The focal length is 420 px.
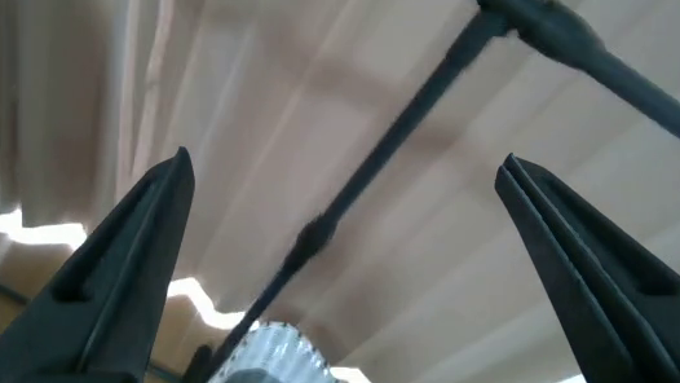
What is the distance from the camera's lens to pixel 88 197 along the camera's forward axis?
95.3 centimetres

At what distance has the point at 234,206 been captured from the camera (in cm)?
93.9

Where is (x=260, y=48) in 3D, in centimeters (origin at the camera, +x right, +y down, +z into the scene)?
(-12.5, -22.4, 64.9)

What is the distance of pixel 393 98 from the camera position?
2.269ft

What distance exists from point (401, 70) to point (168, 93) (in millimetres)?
405

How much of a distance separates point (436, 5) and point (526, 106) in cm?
22.4

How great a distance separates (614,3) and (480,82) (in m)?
0.186

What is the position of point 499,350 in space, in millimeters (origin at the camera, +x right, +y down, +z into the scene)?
(380, 378, 1023)

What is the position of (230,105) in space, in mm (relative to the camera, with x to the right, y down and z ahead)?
(-194, -153, 736)

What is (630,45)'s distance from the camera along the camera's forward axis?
22.96 inches

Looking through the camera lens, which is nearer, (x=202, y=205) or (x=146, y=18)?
(x=146, y=18)

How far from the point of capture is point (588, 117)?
672 millimetres

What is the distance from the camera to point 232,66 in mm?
678

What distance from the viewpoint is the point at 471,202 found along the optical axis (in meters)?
0.818

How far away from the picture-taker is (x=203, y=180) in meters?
0.880

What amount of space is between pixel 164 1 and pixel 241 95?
7.24 inches

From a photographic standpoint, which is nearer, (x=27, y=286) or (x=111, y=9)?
(x=111, y=9)

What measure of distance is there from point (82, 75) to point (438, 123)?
0.626 meters

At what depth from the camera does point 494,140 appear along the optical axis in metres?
0.725

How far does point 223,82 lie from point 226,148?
0.151 meters
